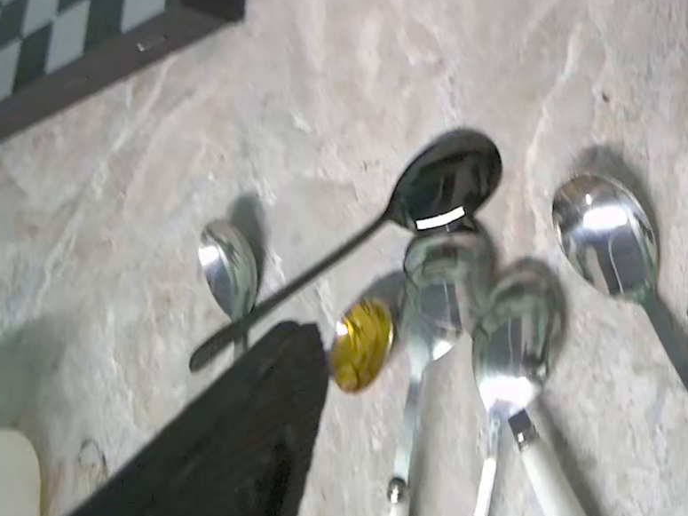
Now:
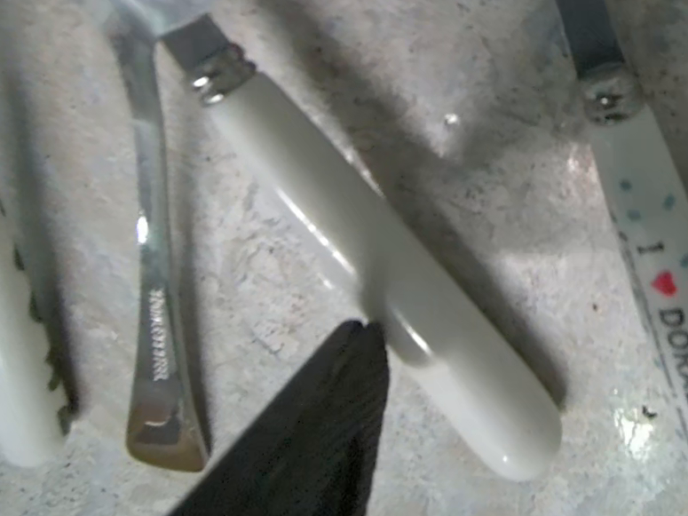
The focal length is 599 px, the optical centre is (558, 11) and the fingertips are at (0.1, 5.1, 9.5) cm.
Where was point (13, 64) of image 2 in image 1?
[425, 446]
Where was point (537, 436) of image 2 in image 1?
out of view
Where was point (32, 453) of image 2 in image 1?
out of view
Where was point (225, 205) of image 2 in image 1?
out of view
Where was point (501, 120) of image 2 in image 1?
[636, 468]
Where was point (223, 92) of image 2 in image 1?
[528, 443]
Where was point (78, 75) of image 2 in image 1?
[453, 450]
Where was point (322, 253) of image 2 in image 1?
out of view
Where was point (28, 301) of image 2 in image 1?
out of view
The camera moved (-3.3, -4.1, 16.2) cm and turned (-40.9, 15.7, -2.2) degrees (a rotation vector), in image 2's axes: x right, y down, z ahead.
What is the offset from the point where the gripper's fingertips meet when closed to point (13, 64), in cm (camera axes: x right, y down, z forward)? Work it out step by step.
In image 1: (425, 446)
Lens distortion: small
With the camera's turn undone = (425, 446) rotated by (40.9, -15.7, 2.2) degrees = (271, -36)
Disparity in x = 271 - 13 = 258 px
Pixels from centre = 271 - 558 = -287 px
Depth = (focal length · move right - pixels from centre · move ahead) / disparity = (599 · (-3.3) - (-287) · 16.2) / 258 = (-1976.7 - (-4649.4)) / 258 = 2672.7 / 258 = 10.4 cm
Right of the camera = (x - centre x) · depth / focal length = (13 - 558) · 10.4 / 599 = -9.5 cm
Down from the camera = (y - centre y) · depth / focal length = (64 - 11) · 10.4 / 599 = 0.9 cm
From the fingertips = (right, down, depth) - fingertips = (-9.5, 0.9, 10.4) - (0.1, 5.1, 9.5) = (-9.6, -4.2, 0.9) cm
Between the fingers? no
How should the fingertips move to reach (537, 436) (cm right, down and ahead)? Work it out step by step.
In image 1: out of view, so can't triangulate
Depth ≈ 10.1 cm
Right of the camera ≈ -0.4 cm
Down from the camera ≈ 6.7 cm
From the fingertips = (right, down, depth) - fingertips = (-0.4, 6.7, 10.1) - (0.1, 5.1, 9.5) = (-0.5, 1.6, 0.6) cm
Between the fingers? maybe
